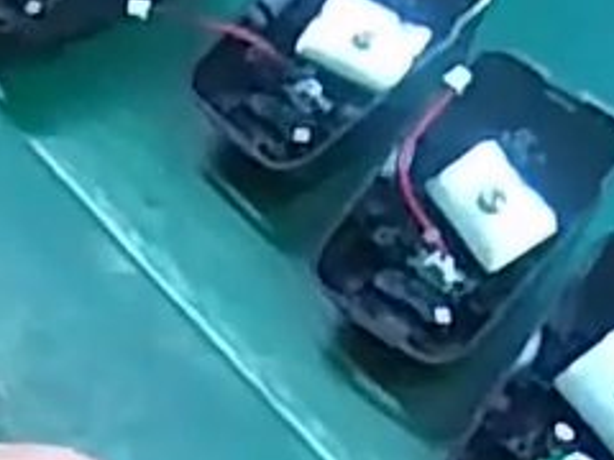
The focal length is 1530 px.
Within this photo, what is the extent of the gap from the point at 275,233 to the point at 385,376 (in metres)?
0.047

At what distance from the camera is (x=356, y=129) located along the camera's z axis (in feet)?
1.174

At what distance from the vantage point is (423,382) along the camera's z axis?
13.34 inches

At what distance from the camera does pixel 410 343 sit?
0.342m

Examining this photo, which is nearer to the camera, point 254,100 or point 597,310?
point 597,310

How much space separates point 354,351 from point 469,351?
0.029m

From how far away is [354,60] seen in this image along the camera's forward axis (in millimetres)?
379

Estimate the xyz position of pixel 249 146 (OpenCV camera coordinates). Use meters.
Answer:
(-0.014, -0.020, 0.375)

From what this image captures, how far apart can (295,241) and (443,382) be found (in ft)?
0.178

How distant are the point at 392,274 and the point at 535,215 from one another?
0.035m

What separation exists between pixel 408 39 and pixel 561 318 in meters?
0.087

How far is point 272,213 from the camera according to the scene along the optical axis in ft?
1.209

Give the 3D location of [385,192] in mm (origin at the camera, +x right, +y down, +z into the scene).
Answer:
(18, -8, 351)

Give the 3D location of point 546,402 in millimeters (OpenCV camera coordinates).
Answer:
(51, 37, 326)

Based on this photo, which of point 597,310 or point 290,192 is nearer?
point 597,310

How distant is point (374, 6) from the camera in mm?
377

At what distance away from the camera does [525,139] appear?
34.9 cm

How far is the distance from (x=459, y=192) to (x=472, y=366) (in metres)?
0.043

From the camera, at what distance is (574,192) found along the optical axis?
0.345 m

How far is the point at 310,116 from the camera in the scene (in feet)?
1.222

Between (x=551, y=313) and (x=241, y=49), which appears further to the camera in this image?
(x=241, y=49)
